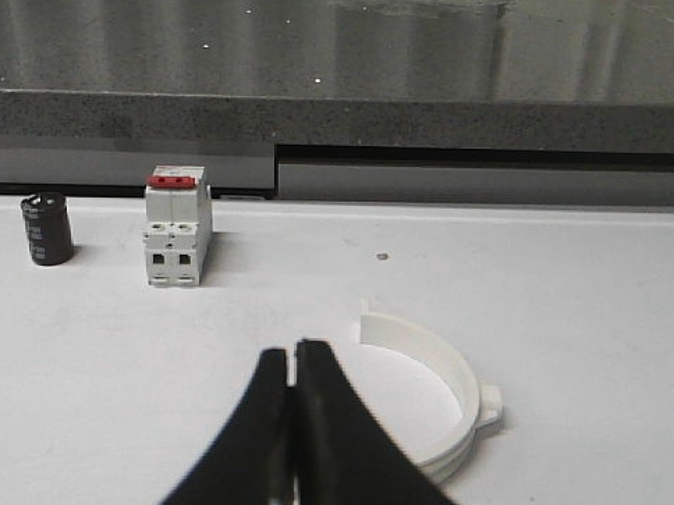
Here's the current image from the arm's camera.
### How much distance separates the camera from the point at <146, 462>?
around 0.338 meters

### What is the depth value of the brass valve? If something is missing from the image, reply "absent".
absent

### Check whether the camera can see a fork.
no

